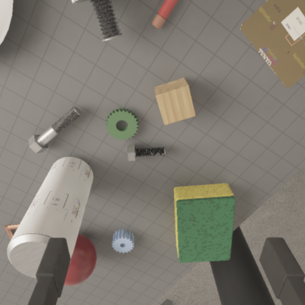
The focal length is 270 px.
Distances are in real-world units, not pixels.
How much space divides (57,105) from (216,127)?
0.182 m

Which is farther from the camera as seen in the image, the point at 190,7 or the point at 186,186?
the point at 186,186

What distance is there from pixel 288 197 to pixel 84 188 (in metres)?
1.492

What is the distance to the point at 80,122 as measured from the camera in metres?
0.301

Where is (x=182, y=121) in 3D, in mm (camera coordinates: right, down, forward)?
(33, -35, 305)

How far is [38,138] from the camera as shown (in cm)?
29.4

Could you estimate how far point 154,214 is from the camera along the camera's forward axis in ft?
1.212

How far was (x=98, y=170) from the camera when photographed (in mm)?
332

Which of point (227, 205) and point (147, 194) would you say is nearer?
point (227, 205)

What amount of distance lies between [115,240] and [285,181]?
0.239 metres

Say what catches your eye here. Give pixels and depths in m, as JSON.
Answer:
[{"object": "bolt", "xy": [143, 152], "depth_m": 0.307}, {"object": "cube", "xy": [175, 101], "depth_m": 0.260}, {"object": "sponge", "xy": [204, 222], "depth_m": 0.336}, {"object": "can", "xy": [52, 214], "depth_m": 0.228}, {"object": "card", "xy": [288, 38], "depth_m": 0.268}, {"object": "gear", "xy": [124, 117], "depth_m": 0.291}]

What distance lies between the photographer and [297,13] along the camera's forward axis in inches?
10.15

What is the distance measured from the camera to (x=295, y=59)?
27.8 cm

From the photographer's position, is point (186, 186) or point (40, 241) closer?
point (40, 241)

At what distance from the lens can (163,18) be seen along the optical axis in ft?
0.806

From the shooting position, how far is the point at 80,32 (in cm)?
25.6

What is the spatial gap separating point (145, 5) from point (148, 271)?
372 mm

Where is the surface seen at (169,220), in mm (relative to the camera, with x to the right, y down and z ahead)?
(24, 95, 375)
